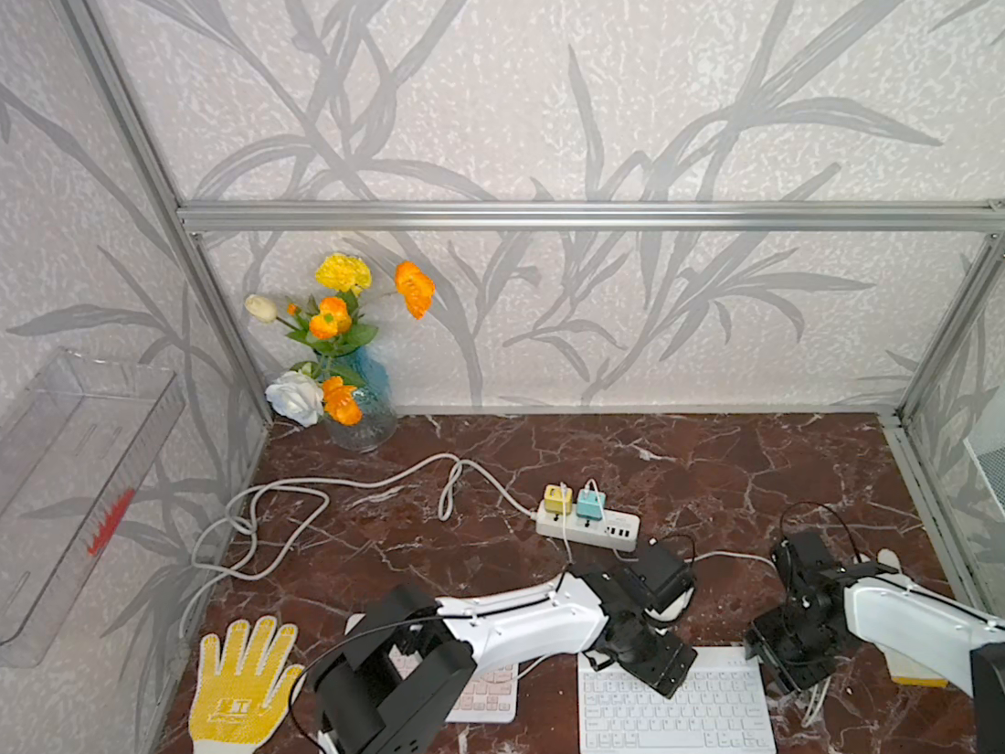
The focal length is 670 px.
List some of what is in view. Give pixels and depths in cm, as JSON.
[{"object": "flower bouquet in vase", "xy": [344, 387], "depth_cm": 89.9}, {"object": "yellow work glove", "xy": [239, 697], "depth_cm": 88.7}]
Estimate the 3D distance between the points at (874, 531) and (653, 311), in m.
0.504
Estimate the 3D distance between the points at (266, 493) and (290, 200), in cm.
46.1
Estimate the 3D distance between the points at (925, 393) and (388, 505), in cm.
97.3
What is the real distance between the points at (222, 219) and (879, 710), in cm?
112.7
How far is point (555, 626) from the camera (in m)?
0.597
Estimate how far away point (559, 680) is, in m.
0.914
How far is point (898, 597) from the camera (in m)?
0.617
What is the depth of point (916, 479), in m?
1.175
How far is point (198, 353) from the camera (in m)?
1.056
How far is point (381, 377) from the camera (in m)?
1.174
